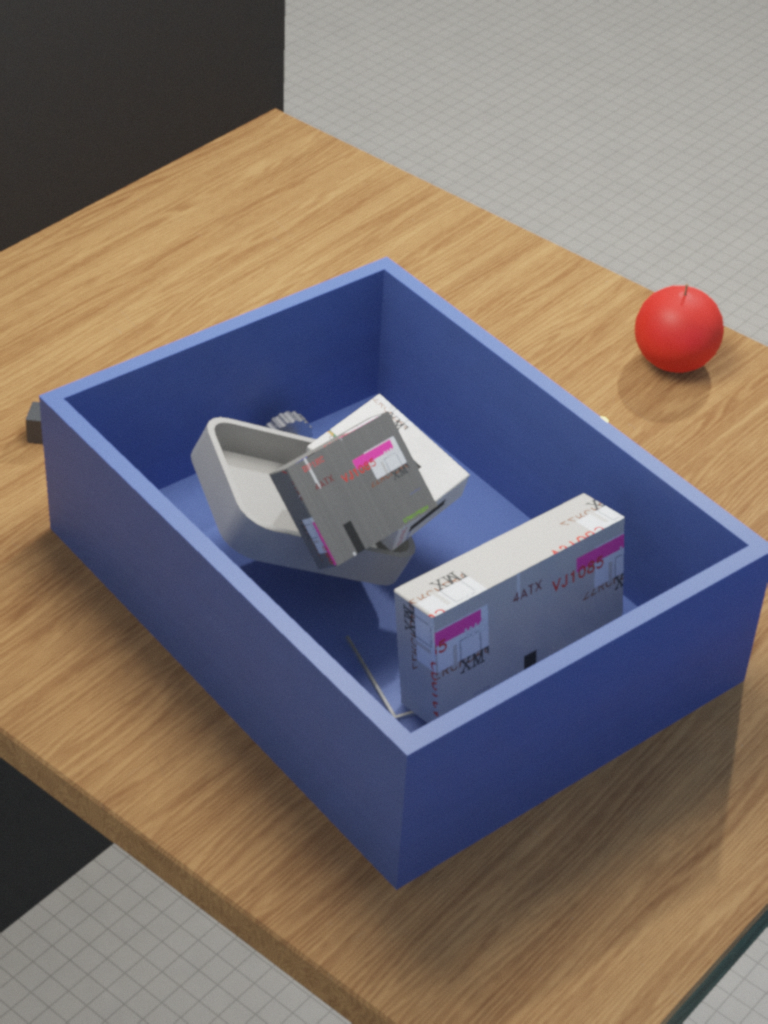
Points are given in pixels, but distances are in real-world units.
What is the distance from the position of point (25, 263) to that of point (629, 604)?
0.618m

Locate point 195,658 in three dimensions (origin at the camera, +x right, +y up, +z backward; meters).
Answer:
(-0.124, -0.096, -1.291)

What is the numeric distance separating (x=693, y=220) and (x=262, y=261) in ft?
5.940

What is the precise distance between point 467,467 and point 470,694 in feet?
0.847

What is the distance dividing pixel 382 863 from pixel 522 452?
0.358m

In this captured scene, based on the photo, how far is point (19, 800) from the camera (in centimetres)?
208.5

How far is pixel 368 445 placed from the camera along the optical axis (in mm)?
1270

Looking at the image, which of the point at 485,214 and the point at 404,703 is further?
the point at 485,214

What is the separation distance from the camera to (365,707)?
1129 mm

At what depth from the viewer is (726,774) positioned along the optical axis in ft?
4.146

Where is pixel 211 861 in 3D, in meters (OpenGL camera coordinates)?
(-0.104, -0.211, -1.191)

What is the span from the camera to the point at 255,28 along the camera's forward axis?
1799 mm

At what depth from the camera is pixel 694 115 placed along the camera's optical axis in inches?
142.76

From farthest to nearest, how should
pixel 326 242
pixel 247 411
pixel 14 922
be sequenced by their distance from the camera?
pixel 14 922 > pixel 326 242 > pixel 247 411

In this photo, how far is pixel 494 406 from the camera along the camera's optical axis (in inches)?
55.92

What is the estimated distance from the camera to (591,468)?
135.5 centimetres

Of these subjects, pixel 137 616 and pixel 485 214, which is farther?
pixel 485 214
